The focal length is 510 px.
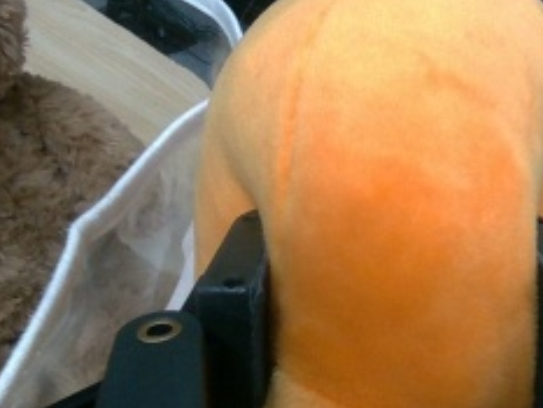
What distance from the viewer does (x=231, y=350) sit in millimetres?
76

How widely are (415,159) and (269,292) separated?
3.2cm

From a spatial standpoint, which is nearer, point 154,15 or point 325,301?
point 325,301

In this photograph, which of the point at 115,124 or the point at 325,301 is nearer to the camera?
the point at 325,301

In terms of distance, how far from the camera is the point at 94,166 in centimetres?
27.5

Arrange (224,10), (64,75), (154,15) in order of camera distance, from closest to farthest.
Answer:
1. (224,10)
2. (64,75)
3. (154,15)

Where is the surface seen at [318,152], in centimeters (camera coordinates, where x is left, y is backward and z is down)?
(-0.7, -7.9, -0.8)

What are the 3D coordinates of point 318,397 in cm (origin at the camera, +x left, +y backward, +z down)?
(-0.8, -8.1, 3.2)

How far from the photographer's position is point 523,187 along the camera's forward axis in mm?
76

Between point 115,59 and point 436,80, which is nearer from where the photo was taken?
point 436,80

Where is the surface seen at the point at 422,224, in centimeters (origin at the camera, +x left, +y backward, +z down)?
(-2.3, -7.4, 0.3)

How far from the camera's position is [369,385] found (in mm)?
79

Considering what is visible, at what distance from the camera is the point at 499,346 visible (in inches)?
2.92

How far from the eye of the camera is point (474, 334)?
0.074 metres

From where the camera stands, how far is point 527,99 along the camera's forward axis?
0.081 metres

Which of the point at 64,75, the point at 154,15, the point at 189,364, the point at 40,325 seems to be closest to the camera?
the point at 189,364

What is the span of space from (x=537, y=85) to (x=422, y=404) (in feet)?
0.190

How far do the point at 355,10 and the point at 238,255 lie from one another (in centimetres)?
4.5

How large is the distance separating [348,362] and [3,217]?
0.226 m

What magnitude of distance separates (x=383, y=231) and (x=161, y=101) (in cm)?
46.7

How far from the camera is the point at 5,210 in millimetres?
258

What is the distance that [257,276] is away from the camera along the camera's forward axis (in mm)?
79

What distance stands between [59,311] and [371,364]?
85mm
